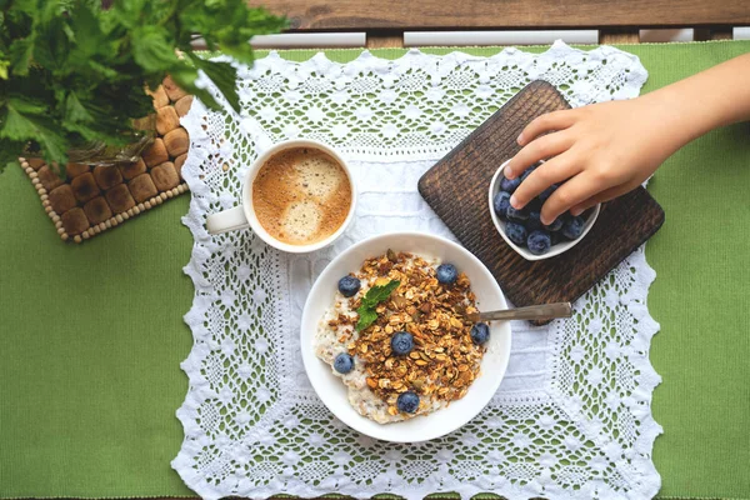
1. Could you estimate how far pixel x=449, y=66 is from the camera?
roughly 83.6 cm
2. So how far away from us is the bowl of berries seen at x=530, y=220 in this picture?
roughly 78.9 cm
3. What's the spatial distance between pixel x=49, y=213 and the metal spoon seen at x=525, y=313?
roughly 39.7 cm
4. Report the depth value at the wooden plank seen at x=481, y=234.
roughly 82.6 cm
